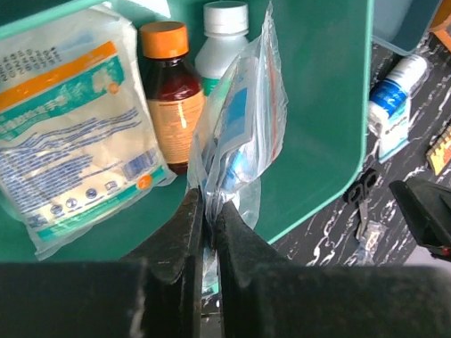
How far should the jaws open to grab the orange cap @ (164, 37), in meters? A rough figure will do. about 0.03 meters
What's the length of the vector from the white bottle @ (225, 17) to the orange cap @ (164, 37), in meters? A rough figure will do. about 0.04 meters
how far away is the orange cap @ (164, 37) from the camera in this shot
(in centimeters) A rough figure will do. about 21 centimeters
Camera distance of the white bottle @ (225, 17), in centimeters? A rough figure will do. about 22 centimeters
